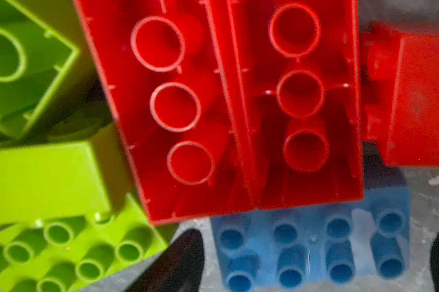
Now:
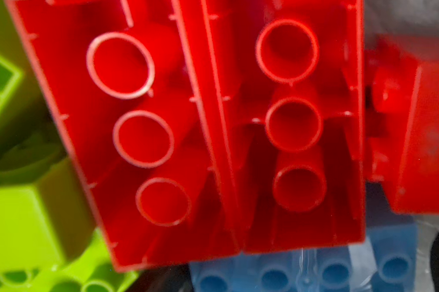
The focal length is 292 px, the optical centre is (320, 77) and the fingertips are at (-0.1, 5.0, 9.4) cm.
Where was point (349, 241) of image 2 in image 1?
[349, 199]
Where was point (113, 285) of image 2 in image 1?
[143, 246]
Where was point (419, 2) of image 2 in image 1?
out of view
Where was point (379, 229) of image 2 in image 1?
[376, 190]
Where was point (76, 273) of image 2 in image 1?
[110, 237]
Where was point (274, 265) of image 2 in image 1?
[285, 220]
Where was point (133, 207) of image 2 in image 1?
[165, 167]
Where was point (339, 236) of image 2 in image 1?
[341, 194]
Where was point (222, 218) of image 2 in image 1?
[240, 176]
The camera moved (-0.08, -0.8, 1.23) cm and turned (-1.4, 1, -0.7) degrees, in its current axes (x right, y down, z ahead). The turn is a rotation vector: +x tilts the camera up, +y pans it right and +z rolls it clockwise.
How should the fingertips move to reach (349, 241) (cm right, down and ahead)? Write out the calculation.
Same point in image 1: (349, 199)
Lens distortion: small
Without the rotation = (349, 199) rotated by (1.4, -1, 0.7) degrees = (342, 191)
Shift in y = 191 − 241 = -50 px
Pixels from centre = 191 − 77 = 114 px
Depth = (focal length × move down − pixels from centre × move ahead) ÷ shift = (292 × (-0.8) − 114 × 1.23) ÷ (-50) = (-233.6 − 140.22) ÷ (-50) = -373.82 ÷ (-50) = 7.5 cm
Right of the camera ≈ 0.7 cm
Down from the camera ≈ 4.0 cm
Offset = (right, down, depth) − fingertips = (0.7, 4.0, 7.5) − (-0.1, 5.0, 9.4) = (0.8, -1.0, -1.9) cm
Between the fingers? no
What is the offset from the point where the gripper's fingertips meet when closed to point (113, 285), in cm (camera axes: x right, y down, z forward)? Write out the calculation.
Same point in image 1: (143, 246)
Lens distortion: small
Without the rotation = (143, 246) rotated by (1.4, -1, 0.7) degrees = (136, 236)
Shift in y = 236 − 285 = -49 px
Pixels from centre = 236 − 77 = 159 px
Depth = (focal length × move down − pixels from centre × move ahead) ÷ shift = (292 × (-0.8) − 159 × 1.23) ÷ (-49) = (-233.6 − 195.57) ÷ (-49) = -429.17 ÷ (-49) = 8.8 cm
Right of the camera ≈ -6.2 cm
Down from the camera ≈ 5.9 cm
Offset = (right, down, depth) − fingertips = (-6.2, 5.9, 8.8) − (-0.1, 5.0, 9.4) = (-6.1, 0.9, -0.6) cm
Between the fingers? no
